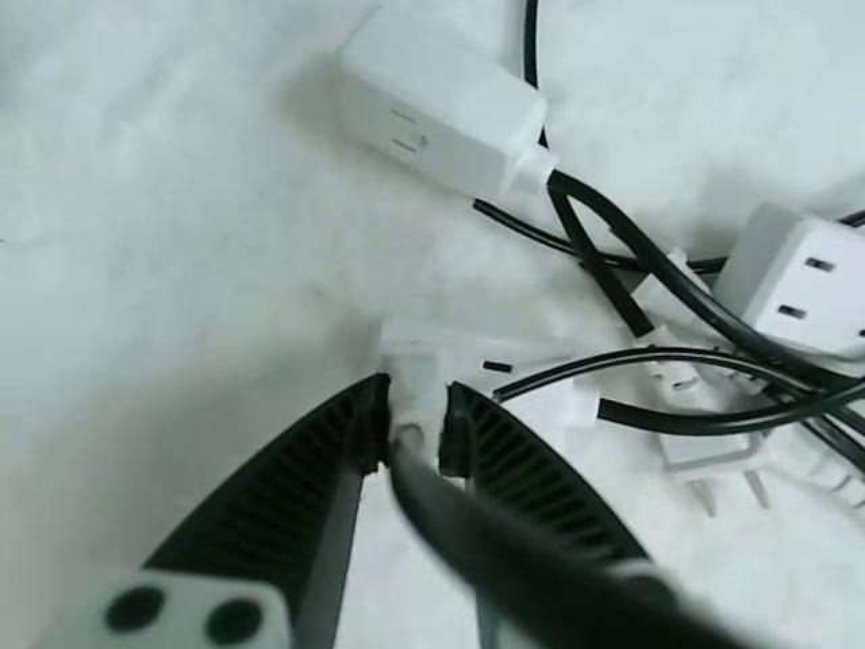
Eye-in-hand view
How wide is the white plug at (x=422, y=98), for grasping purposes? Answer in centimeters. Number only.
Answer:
3.1
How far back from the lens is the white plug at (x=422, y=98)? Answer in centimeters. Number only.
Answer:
13.6
